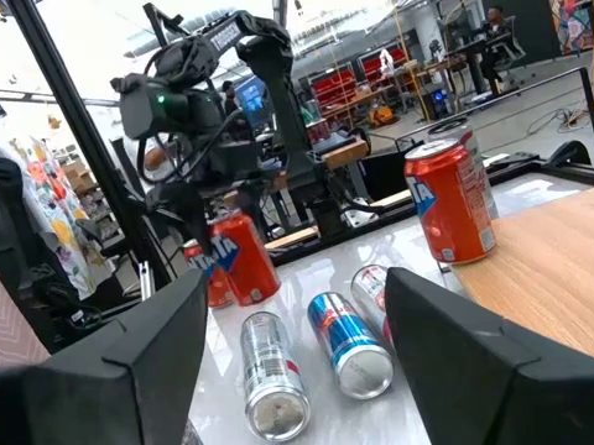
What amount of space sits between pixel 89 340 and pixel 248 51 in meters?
0.713

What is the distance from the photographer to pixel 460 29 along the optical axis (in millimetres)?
4427

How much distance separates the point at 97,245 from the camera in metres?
3.439

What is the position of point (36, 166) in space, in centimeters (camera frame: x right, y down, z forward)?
(-226.4, -49.0, 325.6)

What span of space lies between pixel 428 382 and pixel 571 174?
0.691 m

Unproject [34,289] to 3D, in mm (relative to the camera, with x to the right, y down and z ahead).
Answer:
(-562, 144, 802)

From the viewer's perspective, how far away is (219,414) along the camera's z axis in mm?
415

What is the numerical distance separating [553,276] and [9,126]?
3903 millimetres

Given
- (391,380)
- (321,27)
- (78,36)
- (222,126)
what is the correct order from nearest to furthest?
1. (391,380)
2. (222,126)
3. (78,36)
4. (321,27)

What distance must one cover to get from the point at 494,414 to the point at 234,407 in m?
0.401

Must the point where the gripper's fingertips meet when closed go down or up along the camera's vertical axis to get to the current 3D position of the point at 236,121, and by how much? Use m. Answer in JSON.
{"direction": "up", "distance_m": 0.149}

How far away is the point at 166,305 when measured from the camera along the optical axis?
3.14 inches

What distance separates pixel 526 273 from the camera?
0.375 meters

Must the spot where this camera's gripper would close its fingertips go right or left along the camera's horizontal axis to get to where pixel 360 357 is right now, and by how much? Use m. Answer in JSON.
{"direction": "right", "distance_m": 0.054}

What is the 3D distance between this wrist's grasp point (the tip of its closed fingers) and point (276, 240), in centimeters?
79.6

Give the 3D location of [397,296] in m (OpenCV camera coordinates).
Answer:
(0.024, 0.018, 0.098)

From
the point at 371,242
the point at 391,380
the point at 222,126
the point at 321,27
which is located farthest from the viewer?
the point at 321,27

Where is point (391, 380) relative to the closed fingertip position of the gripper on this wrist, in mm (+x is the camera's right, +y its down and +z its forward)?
(82, 120, 249)

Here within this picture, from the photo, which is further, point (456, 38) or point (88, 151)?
point (456, 38)

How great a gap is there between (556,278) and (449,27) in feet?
15.801

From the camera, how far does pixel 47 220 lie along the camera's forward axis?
319.5 centimetres

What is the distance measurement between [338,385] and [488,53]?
4923 mm

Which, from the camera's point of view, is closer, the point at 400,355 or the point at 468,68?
the point at 400,355

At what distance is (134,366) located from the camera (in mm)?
58

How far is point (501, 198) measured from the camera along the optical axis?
2.235ft

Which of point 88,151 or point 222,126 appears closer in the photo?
point 222,126

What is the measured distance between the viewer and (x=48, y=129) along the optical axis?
11.341 ft
